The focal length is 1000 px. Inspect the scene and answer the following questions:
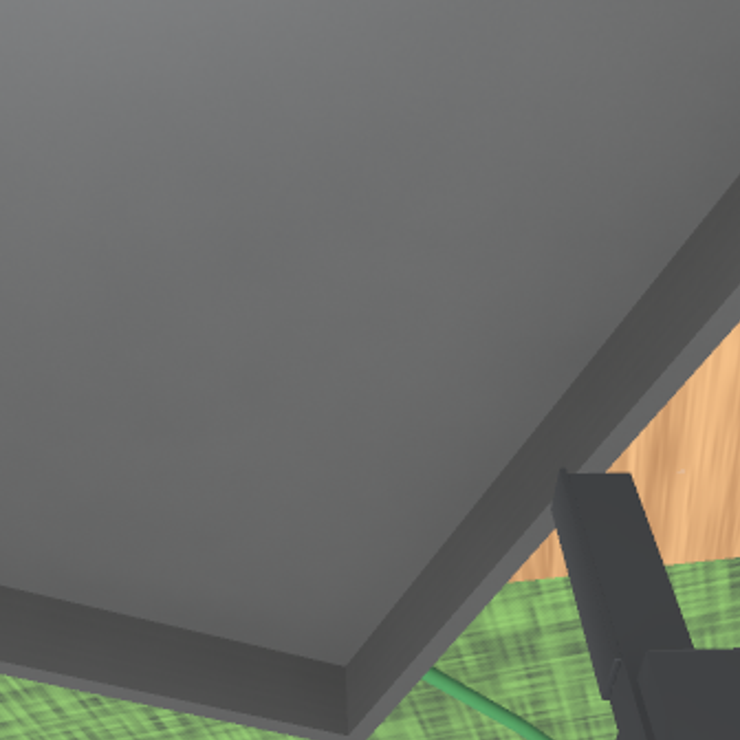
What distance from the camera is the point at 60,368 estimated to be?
0.599ft

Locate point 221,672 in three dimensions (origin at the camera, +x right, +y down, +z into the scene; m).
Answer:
(-0.035, 0.070, 0.233)

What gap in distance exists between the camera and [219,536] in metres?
0.216

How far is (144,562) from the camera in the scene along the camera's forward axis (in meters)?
0.220

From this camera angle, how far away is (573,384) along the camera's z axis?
0.627ft

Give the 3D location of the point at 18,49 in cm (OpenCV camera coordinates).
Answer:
(-5.1, -4.7, 14.2)

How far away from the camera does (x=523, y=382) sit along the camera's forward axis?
0.191 m

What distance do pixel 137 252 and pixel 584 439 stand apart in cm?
8.6

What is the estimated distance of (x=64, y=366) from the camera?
182 millimetres

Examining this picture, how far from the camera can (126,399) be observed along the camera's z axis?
188 mm

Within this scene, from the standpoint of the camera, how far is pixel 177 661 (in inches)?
9.06

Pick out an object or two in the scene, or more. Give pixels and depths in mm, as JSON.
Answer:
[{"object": "tray", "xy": [280, 146], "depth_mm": 155}]
